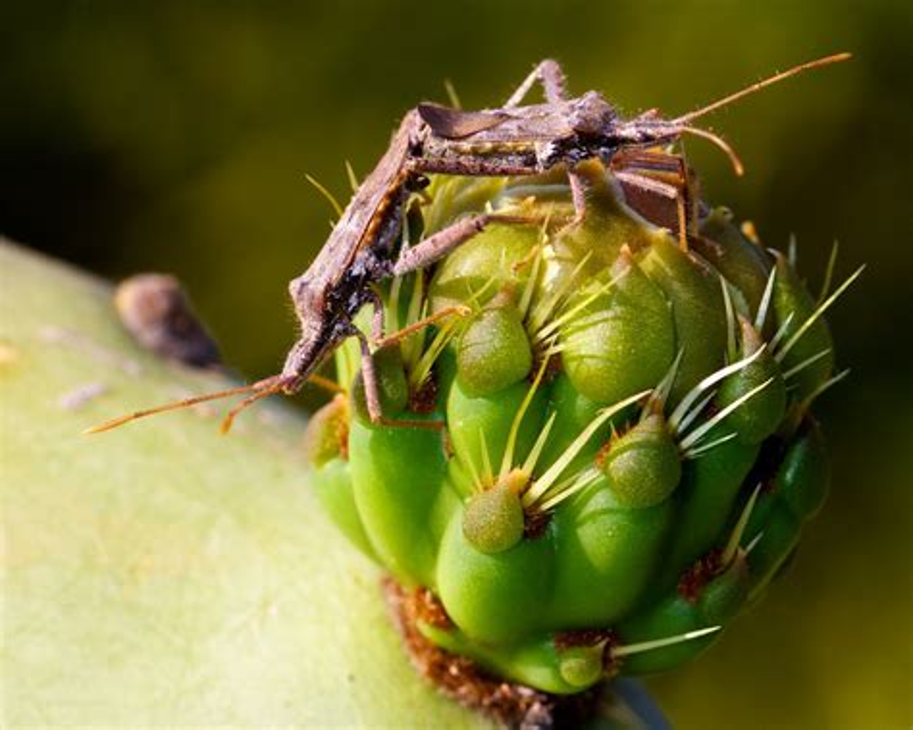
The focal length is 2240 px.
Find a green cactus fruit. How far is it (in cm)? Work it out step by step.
Position in the image: (582, 432)
Endpoints: (428, 636), (736, 228)
Apparent size = sqrt((736 - 428)^2 + (636 - 228)^2) = 511 px
Physical size ≈ 2.6 cm
Distance = focal length * physical size / apparent size = 2240 * 2.6 / 511 = 11.4 cm
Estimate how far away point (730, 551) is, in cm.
11.6
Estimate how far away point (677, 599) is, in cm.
11.7
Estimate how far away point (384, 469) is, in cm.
11.7
